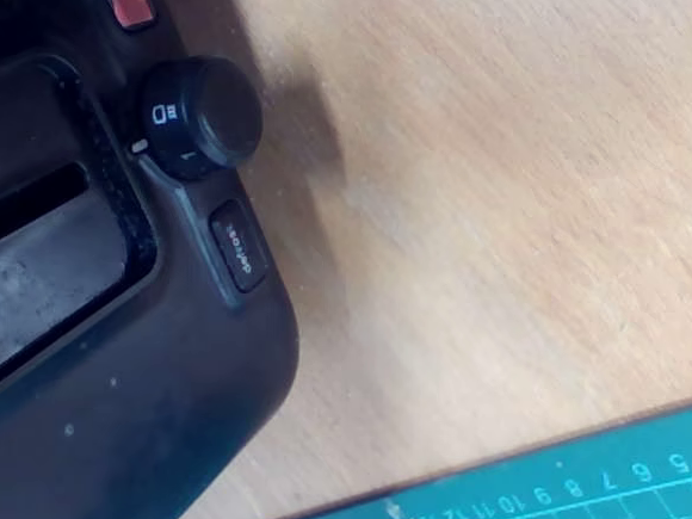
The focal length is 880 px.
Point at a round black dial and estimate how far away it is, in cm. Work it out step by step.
Position in the image: (201, 117)
Edges: (189, 57), (211, 173)
Span in the image = sqrt((211 - 189)^2 + (173 - 57)^2) = 118 px
Physical span ≈ 3.6 cm
Depth = focal length * physical span / span in the image = 880 * 3.6 / 118 = 26.8 cm
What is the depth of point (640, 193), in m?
0.279
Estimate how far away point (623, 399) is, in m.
0.316
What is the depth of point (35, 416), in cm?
23.0
